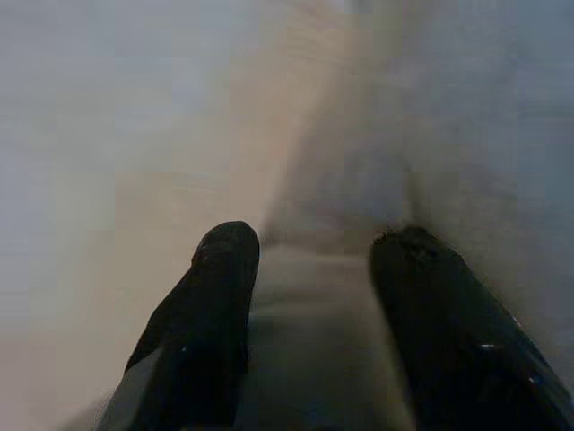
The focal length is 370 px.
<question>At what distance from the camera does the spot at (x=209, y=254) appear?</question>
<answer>roughly 7.8cm</answer>
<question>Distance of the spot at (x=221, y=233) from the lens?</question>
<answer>roughly 9.0cm</answer>
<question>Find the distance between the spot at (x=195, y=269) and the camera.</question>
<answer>roughly 7.5cm</answer>
